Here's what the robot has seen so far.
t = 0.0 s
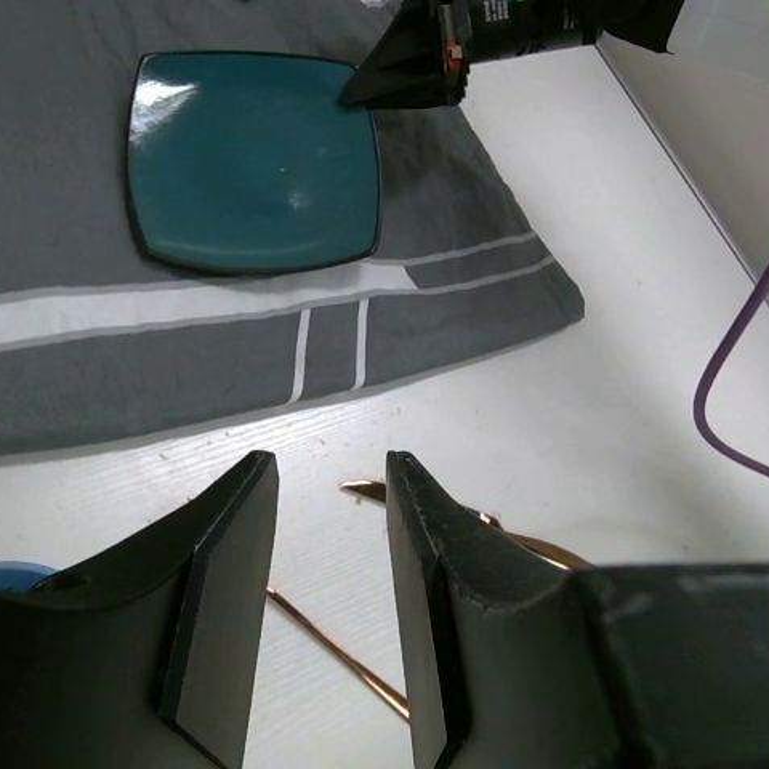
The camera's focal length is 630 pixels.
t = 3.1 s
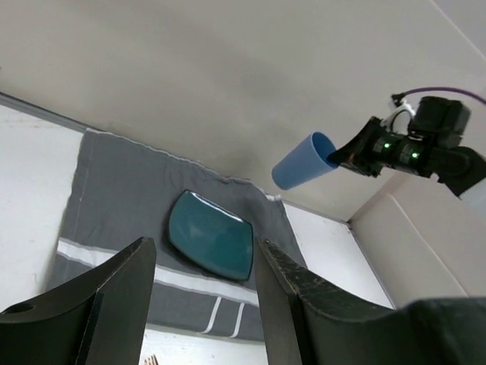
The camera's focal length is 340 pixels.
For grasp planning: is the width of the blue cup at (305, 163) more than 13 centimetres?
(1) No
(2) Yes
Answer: (1) No
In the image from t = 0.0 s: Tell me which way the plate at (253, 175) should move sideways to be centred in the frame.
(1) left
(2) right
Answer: (2) right
